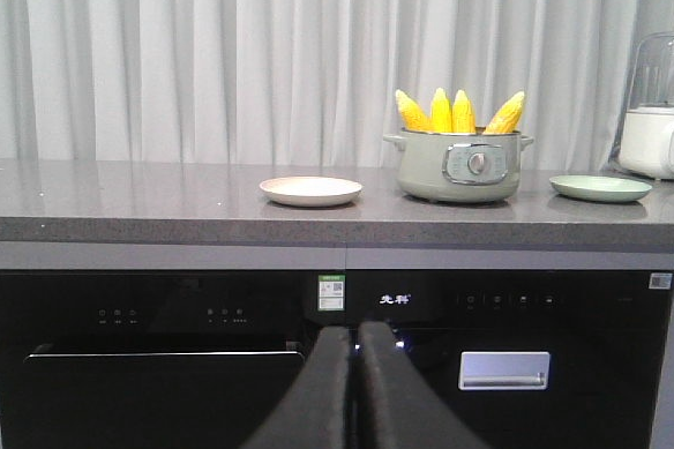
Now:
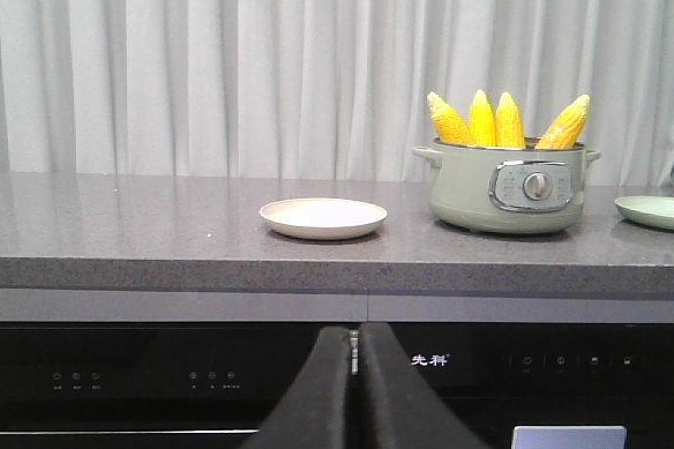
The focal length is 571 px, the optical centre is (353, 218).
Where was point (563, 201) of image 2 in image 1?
[500, 175]
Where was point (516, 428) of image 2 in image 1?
[463, 353]
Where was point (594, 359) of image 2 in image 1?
[523, 298]
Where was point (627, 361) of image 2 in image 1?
[549, 300]
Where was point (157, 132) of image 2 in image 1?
[166, 125]
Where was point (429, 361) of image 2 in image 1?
[395, 300]
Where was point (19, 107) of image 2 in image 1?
[45, 104]
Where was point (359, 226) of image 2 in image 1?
[339, 196]
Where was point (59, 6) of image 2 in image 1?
[81, 16]
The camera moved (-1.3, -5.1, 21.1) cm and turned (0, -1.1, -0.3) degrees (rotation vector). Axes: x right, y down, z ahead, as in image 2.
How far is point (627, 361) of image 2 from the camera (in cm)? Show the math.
Same point in image 1: (549, 300)
Lens distortion: small
With the camera's turn undone = (549, 300) rotated by (0, 1.1, 0.3) degrees = (561, 302)
Disparity in x = 561 - 627 = -66 px
Pixels from centre = 561 - 353 = 208 px
Depth = (focal length * move right - pixels from centre * move ahead) / disparity = (571 * (-1.3) - 208 * 21.1) / (-66) = (-742.3 - 4388.8) / (-66) = -5131.1 / (-66) = 77.7 cm
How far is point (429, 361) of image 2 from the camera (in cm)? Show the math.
Same point in image 1: (395, 300)
Lens distortion: small
With the camera's turn undone = (395, 300) rotated by (0, 1.1, 0.3) degrees = (406, 300)
Disparity in y = 300 - 361 = -61 px
Pixels from centre = 300 - 218 = 82 px
Depth = (focal length * move down - pixels from centre * move ahead) / disparity = (571 * (-5.1) - 82 * 21.1) / (-61) = (-2912.1 - 1730.2) / (-61) = -4642.3 / (-61) = 76.1 cm
